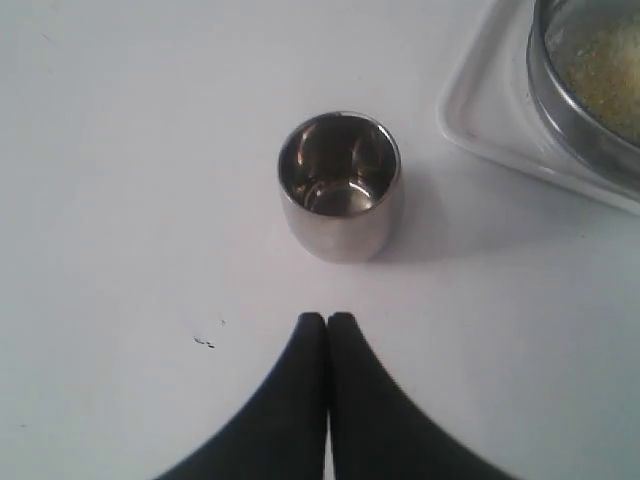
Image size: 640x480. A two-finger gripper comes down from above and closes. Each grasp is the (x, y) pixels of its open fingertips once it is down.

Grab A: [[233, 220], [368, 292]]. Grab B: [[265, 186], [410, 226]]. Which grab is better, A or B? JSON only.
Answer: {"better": "B", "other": "slips"}

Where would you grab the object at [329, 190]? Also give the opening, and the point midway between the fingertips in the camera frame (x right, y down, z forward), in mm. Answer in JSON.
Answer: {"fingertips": [[266, 197], [416, 182]], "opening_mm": 87, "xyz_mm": [13, -16, 285]}

